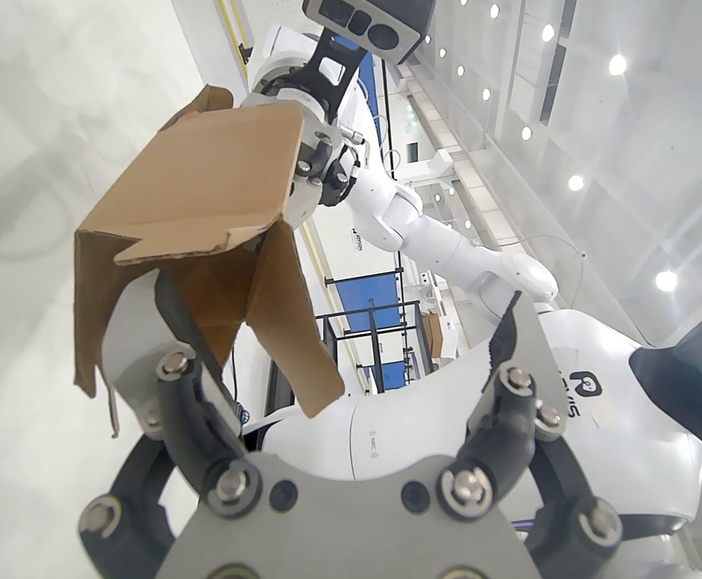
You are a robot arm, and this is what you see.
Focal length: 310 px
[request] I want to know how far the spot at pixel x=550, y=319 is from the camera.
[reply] ~0.45 m
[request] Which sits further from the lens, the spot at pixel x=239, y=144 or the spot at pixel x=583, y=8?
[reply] The spot at pixel x=583, y=8
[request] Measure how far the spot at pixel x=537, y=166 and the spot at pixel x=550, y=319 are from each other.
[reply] ~5.42 m
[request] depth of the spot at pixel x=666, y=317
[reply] ~3.42 m
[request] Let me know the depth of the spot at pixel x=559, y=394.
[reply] ~0.08 m
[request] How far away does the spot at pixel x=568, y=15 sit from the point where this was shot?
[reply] ~3.52 m
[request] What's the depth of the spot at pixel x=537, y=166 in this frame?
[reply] ~4.73 m
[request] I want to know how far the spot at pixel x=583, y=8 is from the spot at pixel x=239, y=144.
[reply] ~5.33 m
